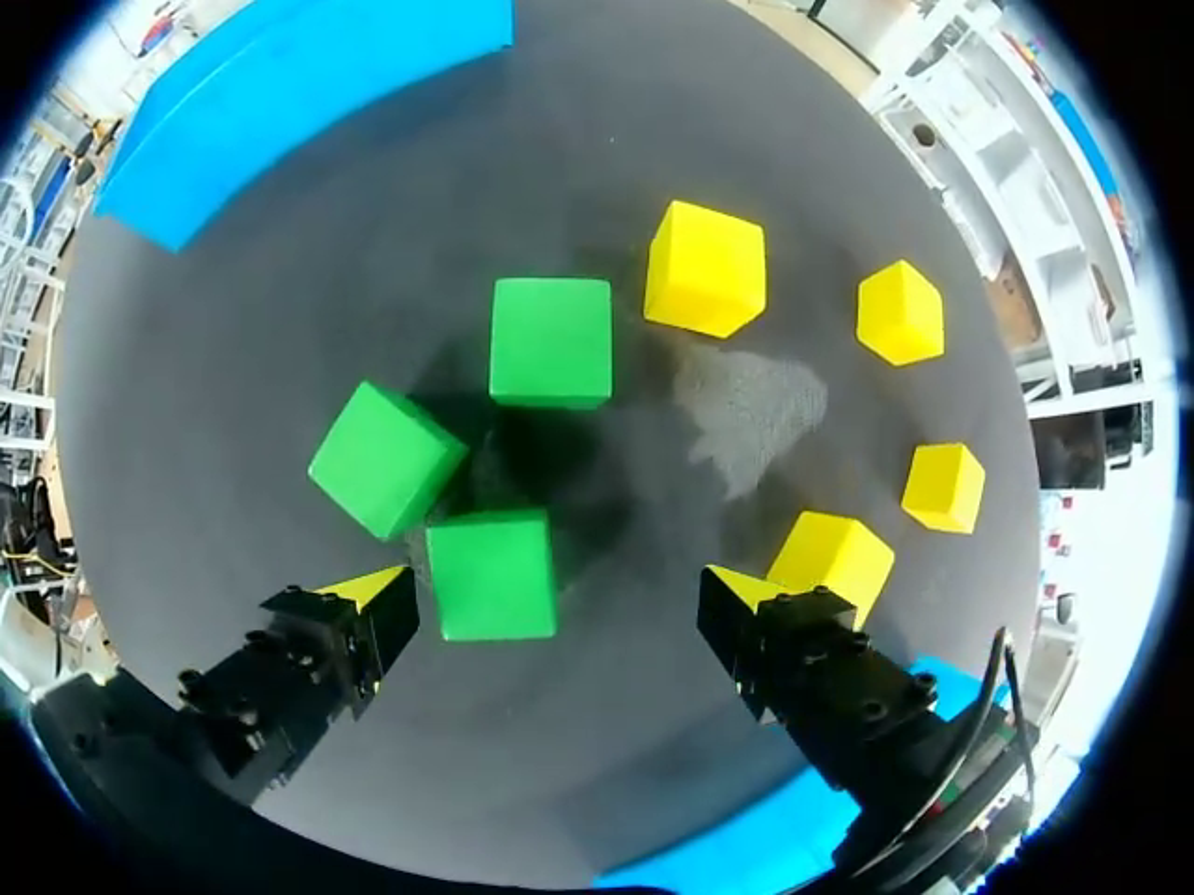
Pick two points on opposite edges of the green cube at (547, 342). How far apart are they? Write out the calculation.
Actual size ≈ 2.8 cm
Edge pixels: (491, 341), (610, 345)
Size in the image = √((610 - 491)² + (345 - 341)²) = 119 px
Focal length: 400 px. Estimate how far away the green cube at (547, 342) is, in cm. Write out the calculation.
Distance from the camera = focal length · actual size / size in the image = 400 · 2.8 / 119 = 9.4 cm
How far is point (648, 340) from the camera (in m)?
0.118
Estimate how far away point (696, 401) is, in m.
0.117
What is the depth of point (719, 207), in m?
0.122
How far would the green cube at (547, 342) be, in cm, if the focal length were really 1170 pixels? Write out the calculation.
Distance from the camera = focal length · actual size / size in the image = 1170 · 2.8 / 119 = 27.5 cm
